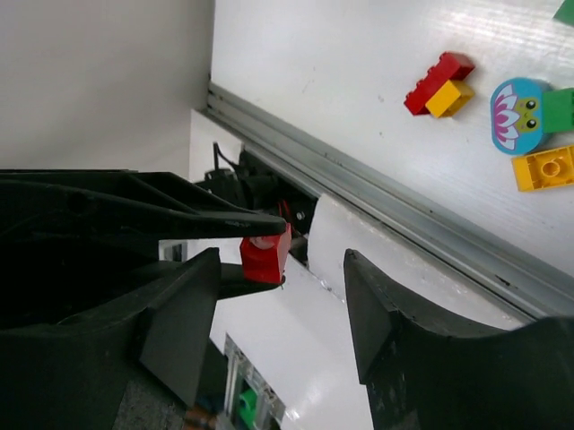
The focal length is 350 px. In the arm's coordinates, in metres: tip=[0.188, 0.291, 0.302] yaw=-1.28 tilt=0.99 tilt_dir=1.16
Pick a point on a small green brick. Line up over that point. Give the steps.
Small green brick: at (557, 102)
Spot straight below the gripper: (281, 257)
Gap right in the image ≈ 0.023 m
Gap up in the image ≈ 0.064 m
Image right, in the arm's axes = (cos(yaw), sin(yaw)) = (cos(-1.28), sin(-1.28)) = (0.287, -0.958)
Image up, in the arm's axes = (-sin(yaw), cos(yaw)) = (0.958, 0.287)
Move = gap right * image right + gap up * image up = 0.023 * (0.287, -0.958) + 0.064 * (0.958, 0.287) = (0.068, -0.004) m
New position = tip + move = (0.188, 0.291) + (0.068, -0.004) = (0.256, 0.287) m
Length of the move = sqrt(0.068^2 + (-0.004)^2) = 0.068 m
Lined up before the move (within 0.02 m)? 0.068 >= 0.02, so no
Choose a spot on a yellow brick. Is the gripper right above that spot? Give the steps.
Yellow brick: at (455, 93)
Spot straight below the gripper: (281, 257)
Gap right in the image ≈ -0.058 m (measured parallel to the ground, though from here the point appears right of the landing spot)
Gap up in the image ≈ 0.072 m
Image right, in the arm's axes = (cos(yaw), sin(yaw)) = (cos(-1.28), sin(-1.28)) = (0.287, -0.958)
Image up, in the arm's axes = (-sin(yaw), cos(yaw)) = (0.958, 0.287)
Move = gap right * image right + gap up * image up = -0.058 * (0.287, -0.958) + 0.072 * (0.958, 0.287) = (0.052, 0.076) m
New position = tip + move = (0.188, 0.291) + (0.052, 0.076) = (0.240, 0.367) m
Length of the move = sqrt(0.052^2 + 0.076^2) = 0.092 m
Lined up (within 0.02 m)? 0.092 >= 0.02, so no
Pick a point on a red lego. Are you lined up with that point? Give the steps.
Red lego: at (455, 66)
Spot straight below the gripper: (281, 257)
Gap right in the image ≈ -0.060 m (measured parallel to the ground, though from here the point appears right of the landing spot)
Gap up in the image ≈ 0.095 m
Image right, in the arm's axes = (cos(yaw), sin(yaw)) = (cos(-1.28), sin(-1.28)) = (0.287, -0.958)
Image up, in the arm's axes = (-sin(yaw), cos(yaw)) = (0.958, 0.287)
Move = gap right * image right + gap up * image up = -0.060 * (0.287, -0.958) + 0.095 * (0.958, 0.287) = (0.074, 0.085) m
New position = tip + move = (0.188, 0.291) + (0.074, 0.085) = (0.262, 0.376) m
Length of the move = sqrt(0.074^2 + 0.085^2) = 0.113 m
Lined up (within 0.02 m)? 0.113 >= 0.02, so no
